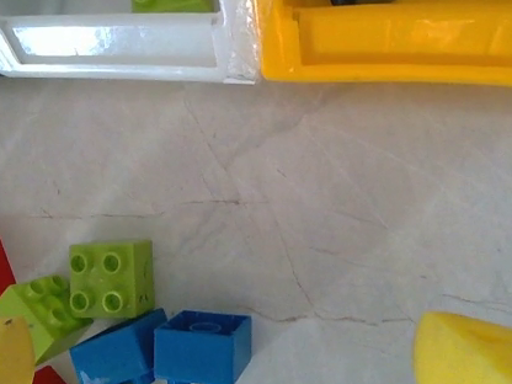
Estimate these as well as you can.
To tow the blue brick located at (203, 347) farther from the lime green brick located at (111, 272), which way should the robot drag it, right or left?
Right

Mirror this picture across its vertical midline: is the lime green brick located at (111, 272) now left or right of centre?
Right

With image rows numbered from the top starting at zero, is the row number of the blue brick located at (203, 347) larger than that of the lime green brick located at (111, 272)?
Yes

